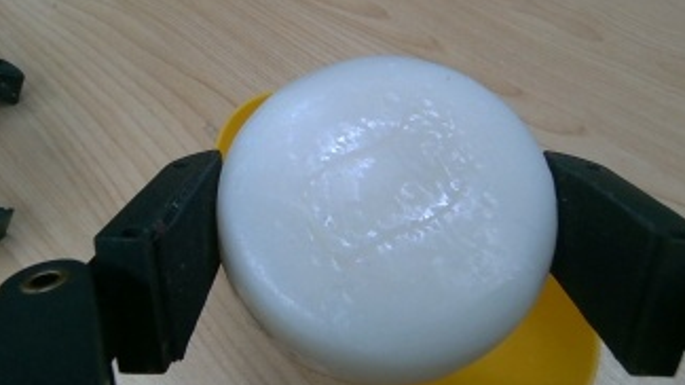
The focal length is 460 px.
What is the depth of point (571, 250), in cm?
8.5
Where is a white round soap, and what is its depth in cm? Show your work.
Position in the image: (387, 210)
Opposite edges: (267, 99), (504, 336)
Apparent size = √((504 - 267)² + (336 - 99)²) = 335 px
Physical size ≈ 6.0 cm
Distance = focal length × physical size / apparent size = 460 × 6.0 / 335 = 8.2 cm
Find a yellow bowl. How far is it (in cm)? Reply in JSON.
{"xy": [527, 381], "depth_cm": 11.6}
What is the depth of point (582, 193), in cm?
8.2
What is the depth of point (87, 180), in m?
0.210
